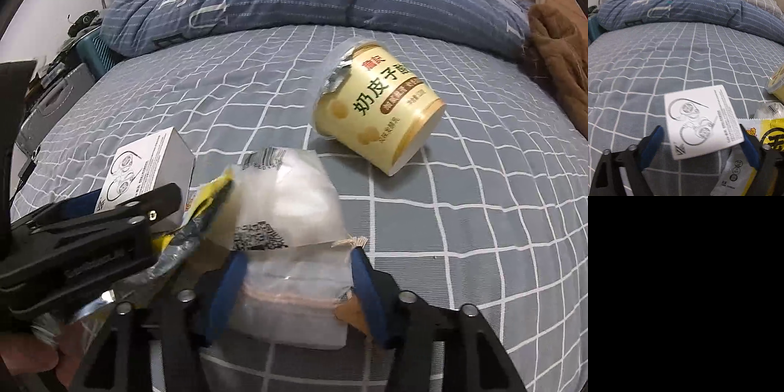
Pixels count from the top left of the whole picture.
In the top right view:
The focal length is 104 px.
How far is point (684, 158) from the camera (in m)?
0.079
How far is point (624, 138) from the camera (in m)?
0.106
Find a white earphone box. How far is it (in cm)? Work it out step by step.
Location: (702, 122)
Edges: (666, 128), (735, 113)
Apparent size = √((735 - 666)² + (128 - 113)²) = 71 px
Actual size ≈ 6.8 cm
Distance from the camera = focal length · actual size / apparent size = 104 · 6.8 / 71 = 10.0 cm
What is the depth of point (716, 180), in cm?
9.3
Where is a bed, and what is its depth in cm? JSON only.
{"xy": [632, 74], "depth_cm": 17.6}
